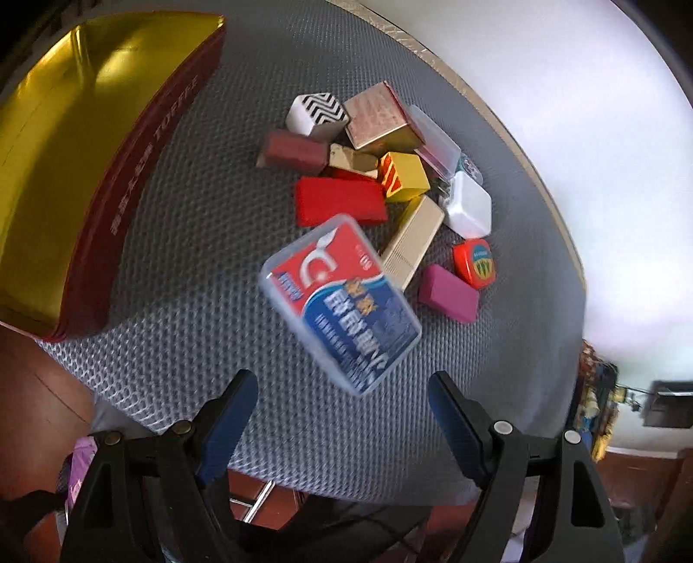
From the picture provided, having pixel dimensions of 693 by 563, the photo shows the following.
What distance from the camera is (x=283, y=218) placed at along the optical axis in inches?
7.15

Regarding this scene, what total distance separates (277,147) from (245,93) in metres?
0.079

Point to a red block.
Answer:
(340,201)

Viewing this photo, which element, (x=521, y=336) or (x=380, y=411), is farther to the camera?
(x=521, y=336)

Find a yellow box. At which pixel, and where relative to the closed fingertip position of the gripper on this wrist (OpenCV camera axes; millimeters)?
[405,175], offset (53, -135, 70)

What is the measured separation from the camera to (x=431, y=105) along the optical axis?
267 millimetres

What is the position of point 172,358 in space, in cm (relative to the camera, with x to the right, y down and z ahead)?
(-11.0, 4.0, 14.4)

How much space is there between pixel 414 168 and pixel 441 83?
0.240 meters

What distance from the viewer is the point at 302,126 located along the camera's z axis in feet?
0.569

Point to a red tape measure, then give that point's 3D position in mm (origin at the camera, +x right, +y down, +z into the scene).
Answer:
(474,261), at (134, -36, 245)

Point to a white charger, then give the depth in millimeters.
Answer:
[467,204], 231 millimeters

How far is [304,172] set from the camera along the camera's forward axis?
0.189 metres

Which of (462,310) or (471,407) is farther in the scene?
(462,310)

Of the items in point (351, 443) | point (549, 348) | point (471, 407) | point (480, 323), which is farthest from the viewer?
point (549, 348)

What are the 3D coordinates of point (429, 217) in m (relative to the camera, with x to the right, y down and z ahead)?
(0.079, -0.071, 0.223)

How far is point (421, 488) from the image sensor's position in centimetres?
22.5

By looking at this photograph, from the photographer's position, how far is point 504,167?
0.328 meters

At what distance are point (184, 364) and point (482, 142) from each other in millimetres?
445

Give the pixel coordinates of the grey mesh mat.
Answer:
(195,216)

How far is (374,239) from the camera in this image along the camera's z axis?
0.213 meters

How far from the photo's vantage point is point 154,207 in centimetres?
14.2

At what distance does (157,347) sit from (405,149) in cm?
24.8

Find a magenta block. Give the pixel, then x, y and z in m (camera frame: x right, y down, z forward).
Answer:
(448,292), at (0.096, -0.003, 0.228)
